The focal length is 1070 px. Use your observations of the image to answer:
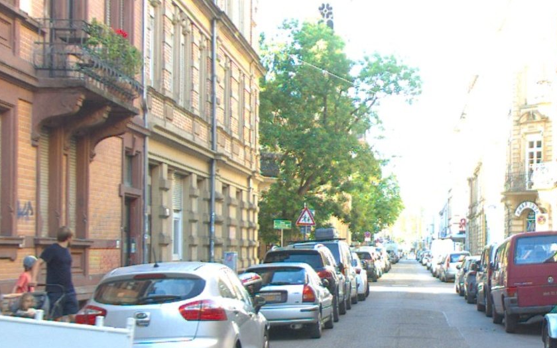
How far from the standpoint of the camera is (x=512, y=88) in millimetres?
59703

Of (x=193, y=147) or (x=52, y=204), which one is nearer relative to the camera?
(x=52, y=204)

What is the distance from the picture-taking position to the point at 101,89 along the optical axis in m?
21.5

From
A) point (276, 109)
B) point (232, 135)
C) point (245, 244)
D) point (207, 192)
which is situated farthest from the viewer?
point (276, 109)

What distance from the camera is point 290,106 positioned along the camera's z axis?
5421 centimetres

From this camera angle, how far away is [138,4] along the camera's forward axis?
964 inches

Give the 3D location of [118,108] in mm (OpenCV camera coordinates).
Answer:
(-2932, -1143, 20216)

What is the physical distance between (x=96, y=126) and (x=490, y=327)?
30.2ft

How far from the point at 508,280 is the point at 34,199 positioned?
9.24 metres

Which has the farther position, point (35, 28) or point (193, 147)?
point (193, 147)

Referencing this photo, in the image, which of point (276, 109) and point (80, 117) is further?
point (276, 109)

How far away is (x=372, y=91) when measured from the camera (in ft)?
177

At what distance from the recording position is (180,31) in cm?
2942

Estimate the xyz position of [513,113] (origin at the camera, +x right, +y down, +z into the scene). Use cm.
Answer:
(1290, -322, 5831)

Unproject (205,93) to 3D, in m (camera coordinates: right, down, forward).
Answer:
(-2.17, -2.30, 33.00)

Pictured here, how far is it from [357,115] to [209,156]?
76.0ft

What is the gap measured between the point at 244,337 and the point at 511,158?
49.7 m

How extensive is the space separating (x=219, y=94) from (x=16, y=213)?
685 inches

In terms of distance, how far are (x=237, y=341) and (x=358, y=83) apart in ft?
145

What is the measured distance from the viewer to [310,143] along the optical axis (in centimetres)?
5342

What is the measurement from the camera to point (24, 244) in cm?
1714

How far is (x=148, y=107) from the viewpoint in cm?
2532

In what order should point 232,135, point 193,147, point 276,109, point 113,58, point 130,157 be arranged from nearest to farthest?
point 113,58, point 130,157, point 193,147, point 232,135, point 276,109
